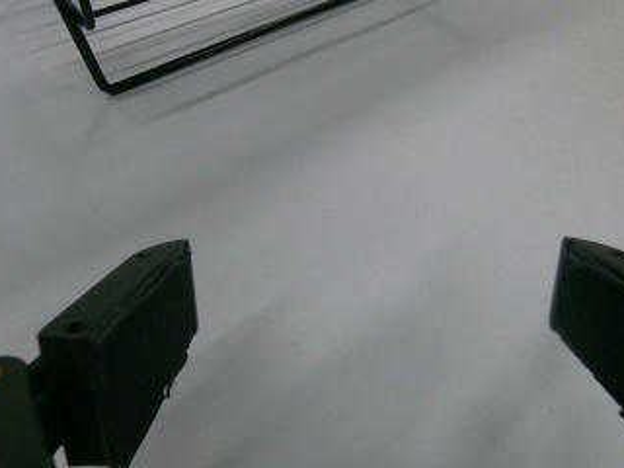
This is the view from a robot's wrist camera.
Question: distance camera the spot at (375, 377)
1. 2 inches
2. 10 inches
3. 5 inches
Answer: 3.

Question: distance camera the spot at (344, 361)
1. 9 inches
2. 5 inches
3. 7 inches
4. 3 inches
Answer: 2.

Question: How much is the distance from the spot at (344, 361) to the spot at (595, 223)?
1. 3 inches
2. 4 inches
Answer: 2.

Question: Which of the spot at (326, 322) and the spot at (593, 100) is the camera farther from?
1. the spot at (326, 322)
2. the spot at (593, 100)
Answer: 2.

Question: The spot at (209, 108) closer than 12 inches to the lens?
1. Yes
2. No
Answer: 1.

